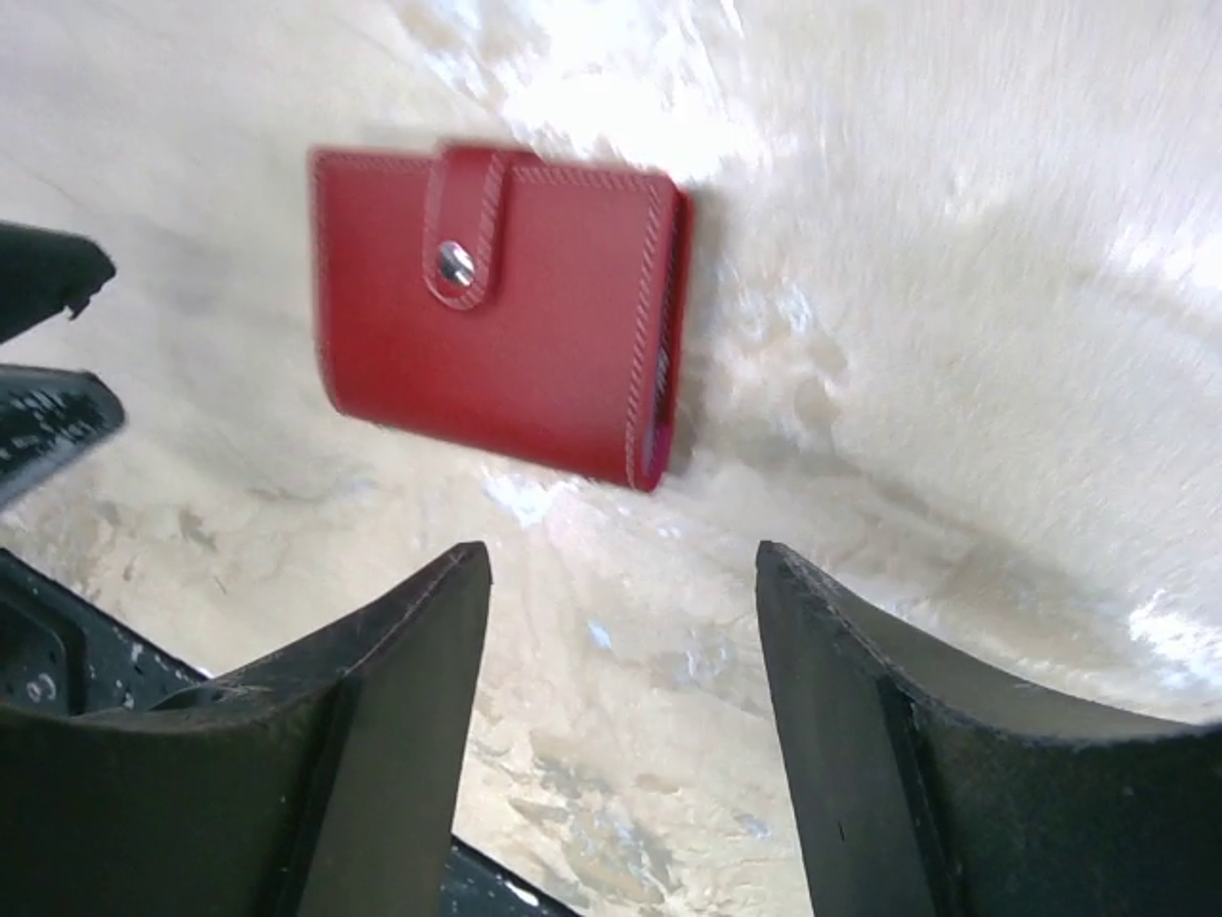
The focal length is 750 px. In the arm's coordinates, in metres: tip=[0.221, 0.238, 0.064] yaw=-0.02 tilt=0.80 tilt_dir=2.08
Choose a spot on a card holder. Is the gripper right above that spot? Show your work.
Card holder: at (503, 285)
Spot straight below the gripper: (714, 501)
Error right in the image: about -0.047 m
Error up in the image: about 0.054 m
Image right, in the arm's axes = (cos(yaw), sin(yaw)) = (cos(-0.02), sin(-0.02)) = (1.000, -0.020)
Image up, in the arm's axes = (-sin(yaw), cos(yaw)) = (0.020, 1.000)
Move = error right * image right + error up * image up = -0.047 * (1.000, -0.020) + 0.054 * (0.020, 1.000) = (-0.046, 0.055) m
New position = tip + move = (0.221, 0.238) + (-0.046, 0.055) = (0.175, 0.293) m
Distance to move = sqrt((-0.046)^2 + 0.055^2) = 0.072 m
Lined up (within 0.02 m)? 0.072 >= 0.02, so no
